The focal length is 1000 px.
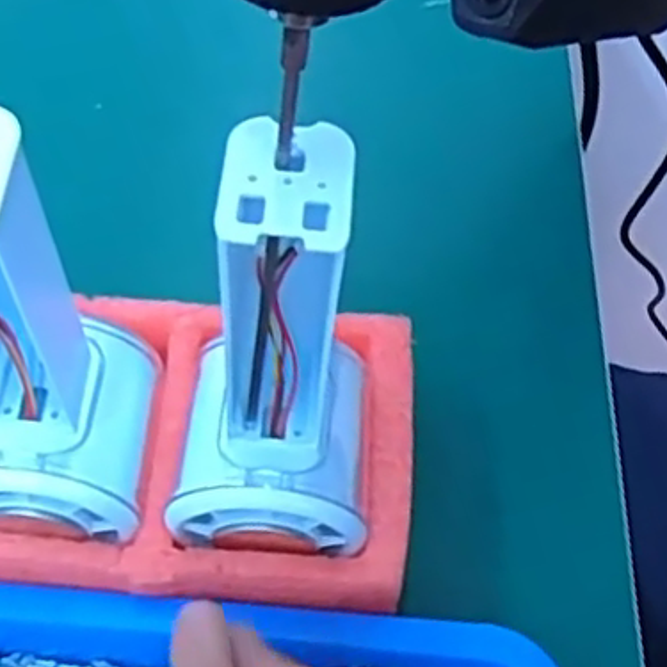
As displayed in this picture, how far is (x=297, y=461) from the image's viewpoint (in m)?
0.27

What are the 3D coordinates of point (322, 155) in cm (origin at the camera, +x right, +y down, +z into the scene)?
(-0.2, -3.6, 20.1)

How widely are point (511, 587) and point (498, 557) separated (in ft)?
0.03

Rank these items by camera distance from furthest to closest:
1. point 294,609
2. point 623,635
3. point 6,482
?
1. point 623,635
2. point 294,609
3. point 6,482

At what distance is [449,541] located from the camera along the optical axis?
331 mm

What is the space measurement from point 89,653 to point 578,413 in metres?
0.18

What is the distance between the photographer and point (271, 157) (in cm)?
19.8

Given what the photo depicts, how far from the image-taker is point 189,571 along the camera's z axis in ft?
0.91

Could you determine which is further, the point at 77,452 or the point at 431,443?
the point at 431,443

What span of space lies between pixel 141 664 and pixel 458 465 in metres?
0.12

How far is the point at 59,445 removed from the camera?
0.870 feet

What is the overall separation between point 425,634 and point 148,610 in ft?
0.26

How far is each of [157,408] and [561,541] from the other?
0.14 m

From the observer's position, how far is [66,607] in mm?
286

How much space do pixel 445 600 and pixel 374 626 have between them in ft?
0.14

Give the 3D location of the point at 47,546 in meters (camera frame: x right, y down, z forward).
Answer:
(-0.080, 0.059, 0.277)

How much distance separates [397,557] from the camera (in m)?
0.28

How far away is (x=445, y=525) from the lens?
0.33 meters

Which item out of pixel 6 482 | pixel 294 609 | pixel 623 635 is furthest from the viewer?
pixel 623 635

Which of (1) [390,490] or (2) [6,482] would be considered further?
(1) [390,490]

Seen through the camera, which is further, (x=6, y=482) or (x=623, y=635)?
(x=623, y=635)

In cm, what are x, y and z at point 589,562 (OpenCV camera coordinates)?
(8.4, 7.6, 33.2)

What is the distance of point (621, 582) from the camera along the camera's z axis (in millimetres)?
330
